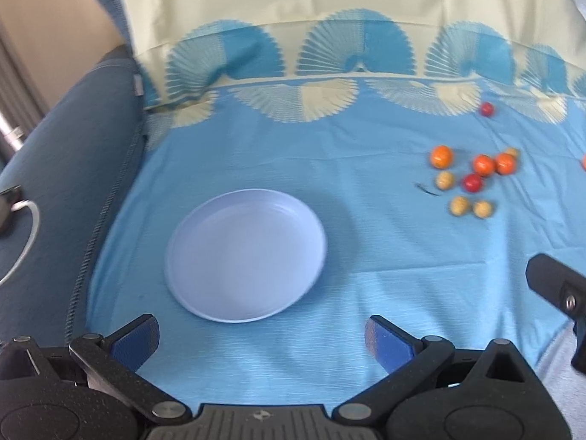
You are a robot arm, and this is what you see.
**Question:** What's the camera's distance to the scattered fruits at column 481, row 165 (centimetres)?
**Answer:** 40.9 centimetres, roughly.

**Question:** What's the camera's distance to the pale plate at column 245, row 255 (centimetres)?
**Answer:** 40.3 centimetres, roughly.

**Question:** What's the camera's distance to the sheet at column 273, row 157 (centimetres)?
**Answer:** 51.3 centimetres, roughly.

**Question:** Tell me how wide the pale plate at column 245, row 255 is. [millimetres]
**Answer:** 202 millimetres or so.

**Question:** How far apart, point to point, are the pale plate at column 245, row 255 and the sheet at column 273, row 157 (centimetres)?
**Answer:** Roughly 19.6 centimetres.

